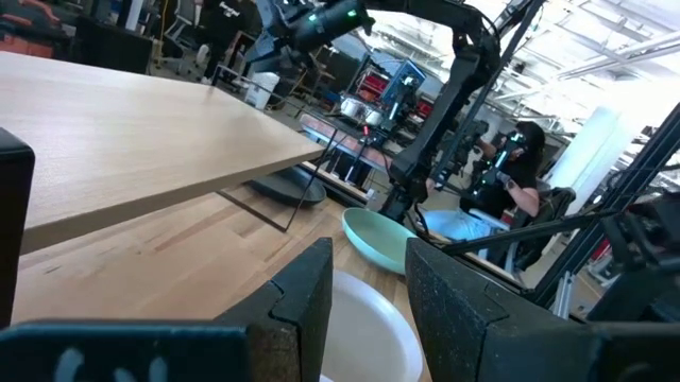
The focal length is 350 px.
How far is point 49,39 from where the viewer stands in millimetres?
2580

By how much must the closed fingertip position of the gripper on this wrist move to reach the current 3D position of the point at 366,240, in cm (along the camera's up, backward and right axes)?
(-6.8, -53.5, 3.4)

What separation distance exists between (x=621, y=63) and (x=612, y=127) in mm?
717

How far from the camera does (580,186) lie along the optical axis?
390.1 cm

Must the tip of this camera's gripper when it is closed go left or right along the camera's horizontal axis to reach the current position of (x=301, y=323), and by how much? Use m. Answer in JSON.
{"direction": "left", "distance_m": 0.017}

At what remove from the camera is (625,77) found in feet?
12.85

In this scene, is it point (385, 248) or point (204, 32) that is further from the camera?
point (204, 32)

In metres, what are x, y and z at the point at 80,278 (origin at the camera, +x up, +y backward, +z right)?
(-0.073, -0.292, -0.225)

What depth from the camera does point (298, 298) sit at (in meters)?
0.07

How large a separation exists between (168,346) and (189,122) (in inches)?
12.62

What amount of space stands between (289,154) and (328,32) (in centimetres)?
28.1

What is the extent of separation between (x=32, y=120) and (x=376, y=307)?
1.274 feet

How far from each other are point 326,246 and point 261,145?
10.92 inches

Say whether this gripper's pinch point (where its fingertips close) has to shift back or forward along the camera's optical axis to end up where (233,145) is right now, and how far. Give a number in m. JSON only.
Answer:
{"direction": "forward", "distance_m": 0.206}

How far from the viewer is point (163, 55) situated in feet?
14.02

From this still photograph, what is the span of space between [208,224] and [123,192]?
294 millimetres

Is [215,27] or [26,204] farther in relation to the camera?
[215,27]

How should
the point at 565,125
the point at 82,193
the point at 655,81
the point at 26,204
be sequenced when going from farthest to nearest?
the point at 565,125, the point at 655,81, the point at 82,193, the point at 26,204

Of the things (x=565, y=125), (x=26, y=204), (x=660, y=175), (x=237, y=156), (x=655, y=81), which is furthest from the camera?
(x=565, y=125)

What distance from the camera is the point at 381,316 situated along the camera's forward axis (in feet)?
1.45

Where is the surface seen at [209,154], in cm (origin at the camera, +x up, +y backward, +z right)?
(3.2, -27.3, -10.5)

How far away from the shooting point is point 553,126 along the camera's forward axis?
14.275ft

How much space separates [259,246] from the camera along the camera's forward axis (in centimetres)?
46.8

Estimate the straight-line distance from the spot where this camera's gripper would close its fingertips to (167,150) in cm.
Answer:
19.7

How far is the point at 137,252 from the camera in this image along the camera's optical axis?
0.35 meters

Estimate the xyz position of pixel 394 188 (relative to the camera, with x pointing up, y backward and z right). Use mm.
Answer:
(13, -776, 118)

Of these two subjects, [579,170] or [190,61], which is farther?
[190,61]
